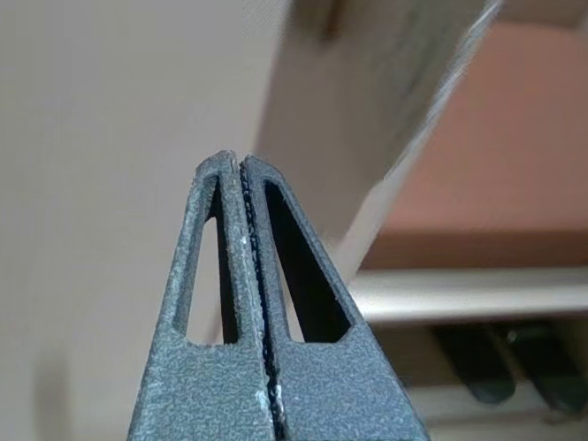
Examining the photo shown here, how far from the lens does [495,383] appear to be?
1.053 m

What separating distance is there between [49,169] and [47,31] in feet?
0.267

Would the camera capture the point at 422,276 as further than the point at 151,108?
Yes

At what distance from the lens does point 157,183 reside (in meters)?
0.314

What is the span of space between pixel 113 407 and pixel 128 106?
34.5 centimetres

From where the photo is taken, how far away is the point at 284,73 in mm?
282

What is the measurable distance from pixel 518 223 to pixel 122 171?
1.715 ft

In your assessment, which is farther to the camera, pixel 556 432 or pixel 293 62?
pixel 556 432

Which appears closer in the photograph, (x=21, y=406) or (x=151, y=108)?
(x=151, y=108)

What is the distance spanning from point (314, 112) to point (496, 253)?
1.574 feet

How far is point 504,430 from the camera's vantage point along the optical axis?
1.122 metres

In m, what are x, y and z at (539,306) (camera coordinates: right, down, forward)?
(0.283, 0.100, 0.746)

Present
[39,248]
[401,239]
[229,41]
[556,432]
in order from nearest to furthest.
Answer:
[229,41] → [39,248] → [401,239] → [556,432]

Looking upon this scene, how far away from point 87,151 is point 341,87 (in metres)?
0.134

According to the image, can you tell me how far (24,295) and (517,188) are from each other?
58.1 centimetres

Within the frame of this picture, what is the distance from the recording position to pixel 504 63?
91.9 cm

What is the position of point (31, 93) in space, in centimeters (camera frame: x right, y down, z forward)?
(-11.9, -5.8, 24.5)

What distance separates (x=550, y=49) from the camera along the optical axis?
0.980m

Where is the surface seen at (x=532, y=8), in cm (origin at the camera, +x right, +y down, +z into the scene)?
(38.8, -35.3, 102.0)

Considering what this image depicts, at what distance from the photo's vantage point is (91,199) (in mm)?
308

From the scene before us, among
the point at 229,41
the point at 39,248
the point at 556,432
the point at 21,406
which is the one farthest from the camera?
the point at 556,432

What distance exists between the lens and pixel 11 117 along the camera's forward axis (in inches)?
9.89

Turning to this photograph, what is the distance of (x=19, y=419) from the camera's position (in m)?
0.482
